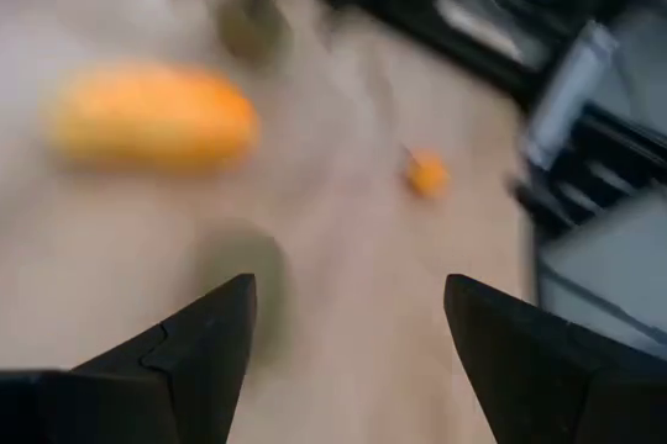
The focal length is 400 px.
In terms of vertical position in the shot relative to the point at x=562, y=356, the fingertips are further up.
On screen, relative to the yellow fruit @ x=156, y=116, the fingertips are lower.
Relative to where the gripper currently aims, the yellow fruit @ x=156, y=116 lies 10.1 cm to the left and 3.7 cm up.
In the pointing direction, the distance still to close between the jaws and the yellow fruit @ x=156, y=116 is 13.4 cm.
